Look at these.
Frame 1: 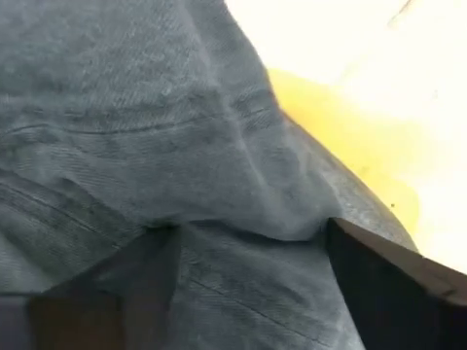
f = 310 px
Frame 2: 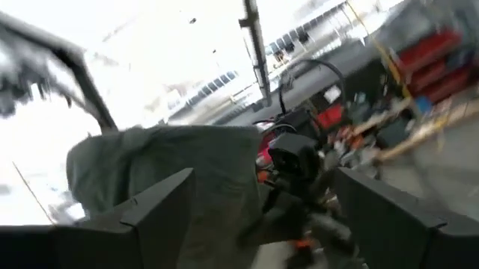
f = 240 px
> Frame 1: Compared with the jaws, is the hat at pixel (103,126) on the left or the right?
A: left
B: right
A
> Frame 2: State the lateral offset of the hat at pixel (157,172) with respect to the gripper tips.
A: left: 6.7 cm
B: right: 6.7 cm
A
